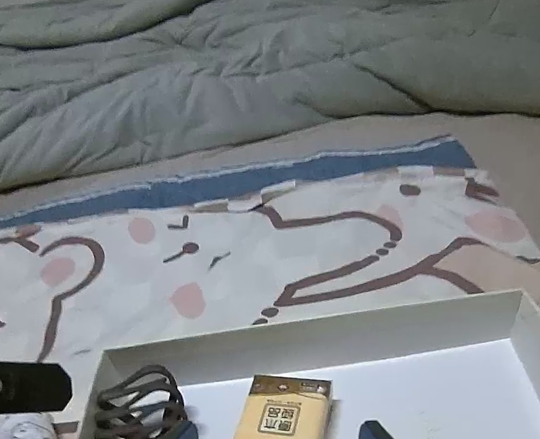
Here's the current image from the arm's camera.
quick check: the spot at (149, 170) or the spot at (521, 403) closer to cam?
The spot at (521, 403).

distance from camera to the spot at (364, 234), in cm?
44.4 cm.

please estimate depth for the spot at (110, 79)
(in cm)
73.9 cm.

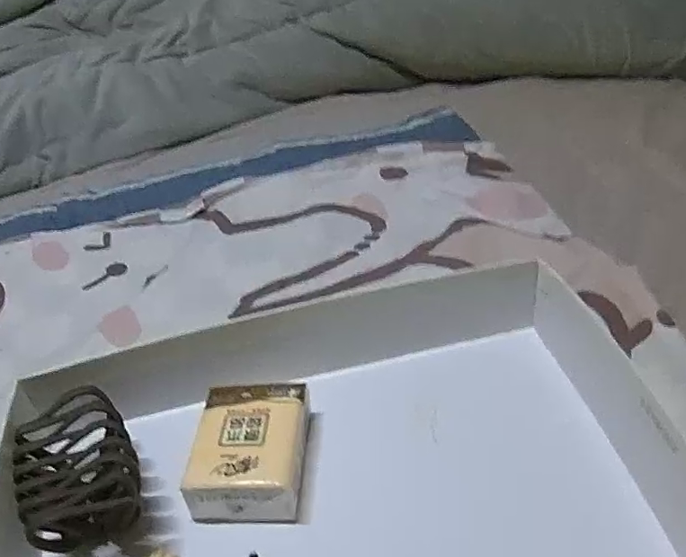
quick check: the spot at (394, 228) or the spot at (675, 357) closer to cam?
The spot at (675, 357).

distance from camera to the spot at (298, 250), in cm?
49.5 cm.

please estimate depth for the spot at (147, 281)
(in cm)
48.6 cm.

